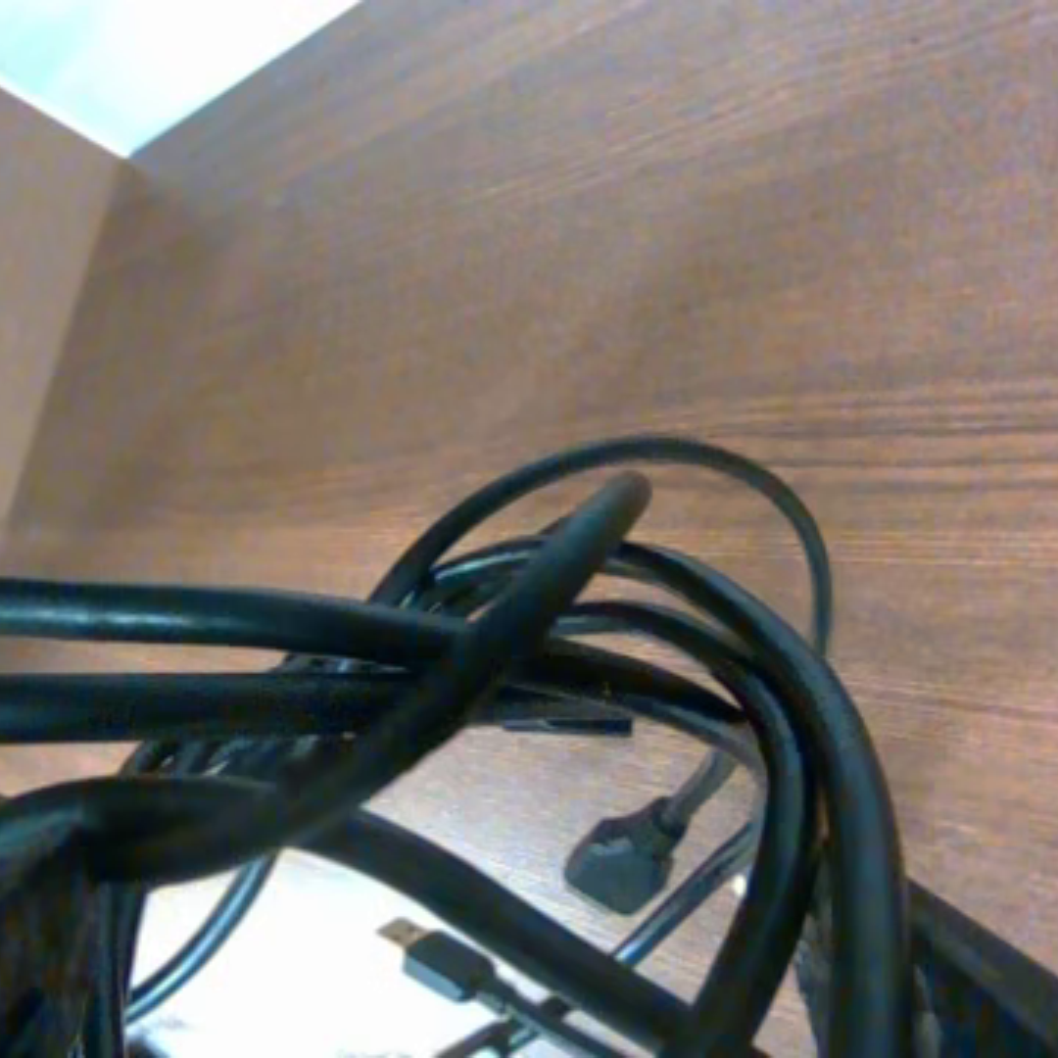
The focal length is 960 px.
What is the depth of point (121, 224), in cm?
97.3
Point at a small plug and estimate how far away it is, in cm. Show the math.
Position in the image: (618, 868)
Edges: (598, 823), (661, 885)
Apparent size = √((661 − 598)² + (885 − 823)²) = 88 px
Actual size ≈ 3.2 cm
Depth = focal length × actual size / apparent size = 960 × 3.2 / 88 = 34.9 cm
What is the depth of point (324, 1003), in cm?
43.5
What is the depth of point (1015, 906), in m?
0.26
